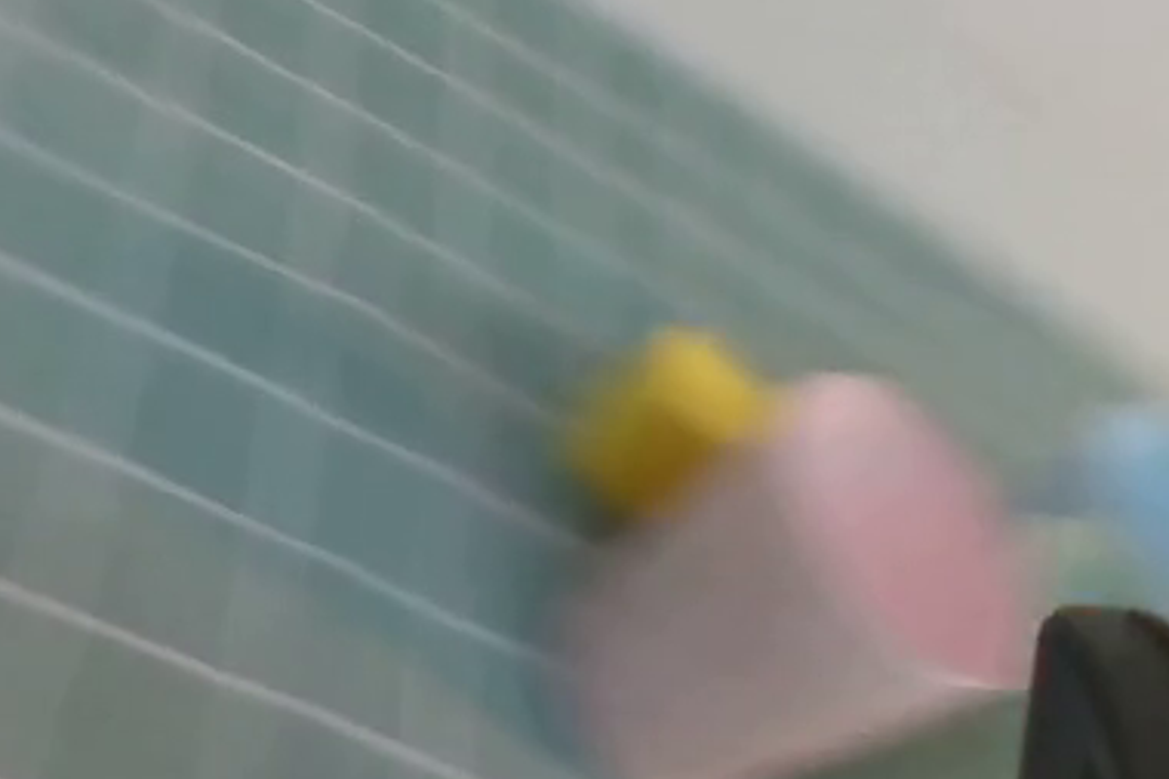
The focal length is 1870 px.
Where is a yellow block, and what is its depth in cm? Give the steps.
Pixel: (678, 401)
Endpoints: (591, 484), (733, 357)
Size in pixels = sqrt((733 - 591)**2 + (484 - 357)**2) = 191 px
Real size ~ 5.0 cm
Depth = focal length * real size / size in pixels = 1870 * 5.0 / 191 = 49.0 cm
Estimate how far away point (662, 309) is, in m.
0.56
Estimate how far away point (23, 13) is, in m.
0.46
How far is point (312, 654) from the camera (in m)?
0.39
